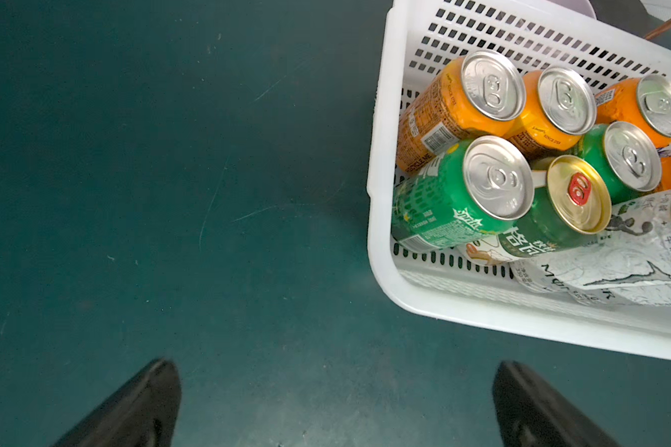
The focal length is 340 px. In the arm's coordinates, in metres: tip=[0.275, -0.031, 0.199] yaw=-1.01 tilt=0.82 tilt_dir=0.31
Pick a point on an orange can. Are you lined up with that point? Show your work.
Orange can: at (648, 102)
Spot straight below the gripper: (278, 333)
Gap right in the image ≈ 0.282 m
Gap up in the image ≈ 0.165 m
Image right, in the arm's axes = (cos(yaw), sin(yaw)) = (cos(-1.01), sin(-1.01)) = (0.532, -0.847)
Image up, in the arm's axes = (-sin(yaw), cos(yaw)) = (0.847, 0.532)
Move = gap right × image right + gap up × image up = 0.282 × (0.532, -0.847) + 0.165 × (0.847, 0.532) = (0.290, -0.151) m
Goal = tip + move = (0.275, -0.031) + (0.290, -0.151) = (0.565, -0.182) m
Length of the move = √(0.290² + (-0.151)²) = 0.327 m
Lined up (within 0.02 m)? 0.327 ≥ 0.02, so no
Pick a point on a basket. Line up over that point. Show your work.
Basket: at (457, 13)
Spot straight below the gripper: (278, 333)
Gap right in the image ≈ 0.141 m
Gap up in the image ≈ 0.254 m
Image right, in the arm's axes = (cos(yaw), sin(yaw)) = (cos(-1.01), sin(-1.01)) = (0.532, -0.847)
Image up, in the arm's axes = (-sin(yaw), cos(yaw)) = (0.847, 0.532)
Move = gap right × image right + gap up × image up = 0.141 × (0.532, -0.847) + 0.254 × (0.847, 0.532) = (0.290, 0.016) m
Goal = tip + move = (0.275, -0.031) + (0.290, 0.016) = (0.565, -0.015) m
Length of the move = √(0.290² + 0.016²) = 0.290 m
Already lined up (within 0.02 m)? 0.290 ≥ 0.02, so no
